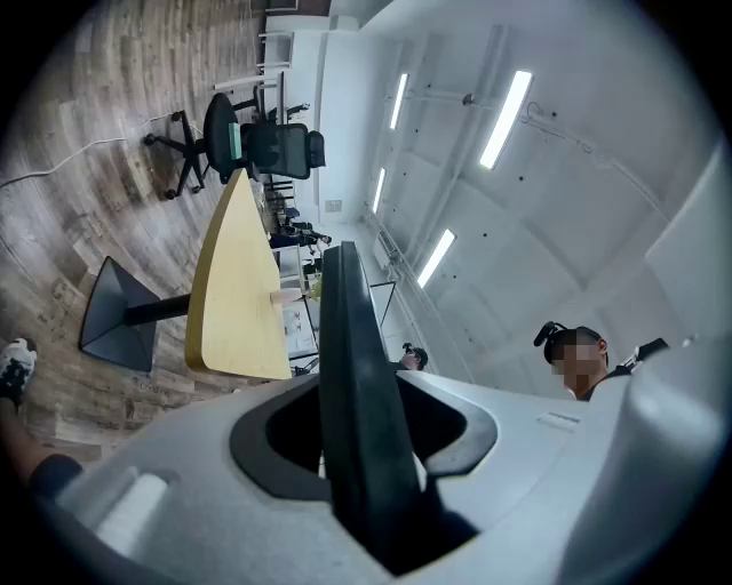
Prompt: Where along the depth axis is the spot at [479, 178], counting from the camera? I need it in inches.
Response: Maybe 96.6 in.

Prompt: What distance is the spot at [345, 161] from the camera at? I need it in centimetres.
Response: Close to 437.0 cm.

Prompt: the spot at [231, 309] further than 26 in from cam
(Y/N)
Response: N

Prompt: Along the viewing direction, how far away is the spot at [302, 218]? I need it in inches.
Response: That's 216.7 in.

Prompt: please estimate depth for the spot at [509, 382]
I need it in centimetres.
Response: Looks like 250.6 cm.

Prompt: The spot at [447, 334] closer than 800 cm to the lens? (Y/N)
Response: Y

